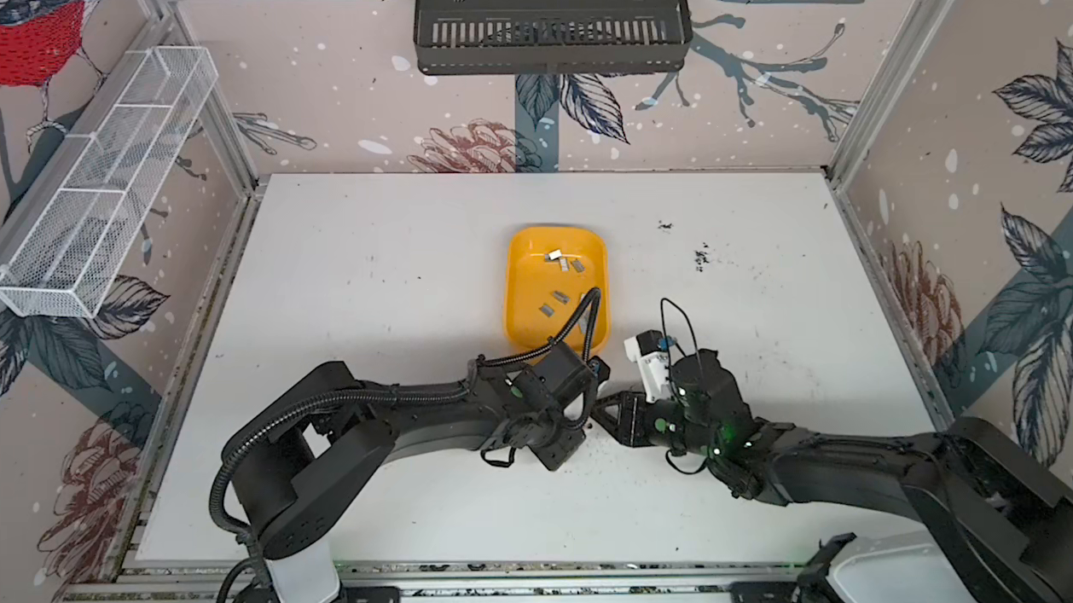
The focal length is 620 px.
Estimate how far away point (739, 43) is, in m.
1.06
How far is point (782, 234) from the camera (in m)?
1.14
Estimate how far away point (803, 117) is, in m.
1.18
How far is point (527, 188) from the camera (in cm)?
127.0
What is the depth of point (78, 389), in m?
0.81
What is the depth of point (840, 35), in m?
1.05
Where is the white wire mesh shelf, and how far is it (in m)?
(107, 175), 0.806 m
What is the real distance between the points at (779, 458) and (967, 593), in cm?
18.0
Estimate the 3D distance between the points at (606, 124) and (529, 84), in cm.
17.8
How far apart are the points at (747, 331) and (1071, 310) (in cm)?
39.9
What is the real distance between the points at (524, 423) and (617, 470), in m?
0.28
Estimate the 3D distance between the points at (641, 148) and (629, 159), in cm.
3.4
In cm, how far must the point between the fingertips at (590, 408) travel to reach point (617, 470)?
9.4
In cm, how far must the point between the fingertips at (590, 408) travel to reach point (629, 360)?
9.8
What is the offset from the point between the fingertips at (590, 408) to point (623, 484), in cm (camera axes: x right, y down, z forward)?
4.4, 10.2, -1.0
